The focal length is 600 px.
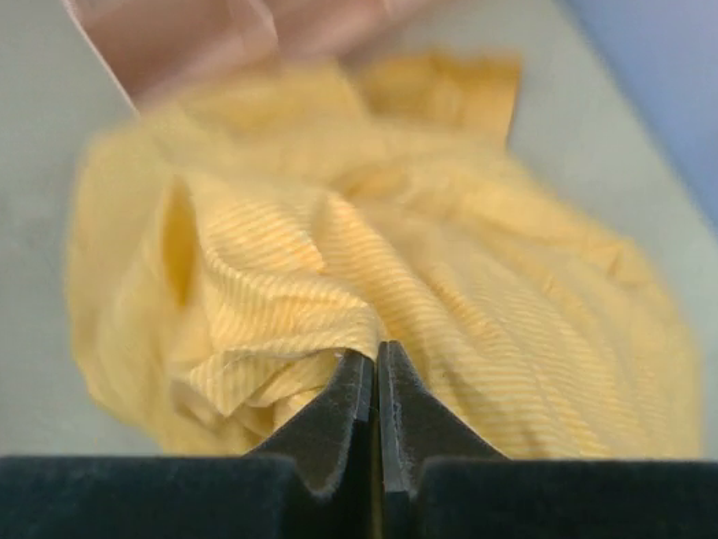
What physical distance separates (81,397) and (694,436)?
0.364 meters

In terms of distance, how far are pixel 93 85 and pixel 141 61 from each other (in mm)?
67

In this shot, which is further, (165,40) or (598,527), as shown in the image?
(165,40)

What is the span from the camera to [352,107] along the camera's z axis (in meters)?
0.324

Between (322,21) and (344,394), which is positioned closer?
(344,394)

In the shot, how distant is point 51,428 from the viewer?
1.181ft

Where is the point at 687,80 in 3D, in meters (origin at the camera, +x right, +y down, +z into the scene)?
(0.222, -0.128, 0.397)

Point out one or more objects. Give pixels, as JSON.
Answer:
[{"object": "striped pillowcase", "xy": [435, 257]}]

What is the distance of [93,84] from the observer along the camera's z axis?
40.7 centimetres

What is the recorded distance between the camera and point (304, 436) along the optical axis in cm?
8.7

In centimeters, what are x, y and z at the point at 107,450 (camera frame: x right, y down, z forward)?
(-15.1, 10.9, 35.8)

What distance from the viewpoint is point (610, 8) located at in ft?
1.388

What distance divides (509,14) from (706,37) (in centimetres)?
13.1

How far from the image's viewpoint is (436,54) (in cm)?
41.1

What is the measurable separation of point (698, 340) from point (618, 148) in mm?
140

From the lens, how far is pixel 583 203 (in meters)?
0.397

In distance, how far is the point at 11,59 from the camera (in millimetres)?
409

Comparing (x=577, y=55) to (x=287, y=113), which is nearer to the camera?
(x=287, y=113)
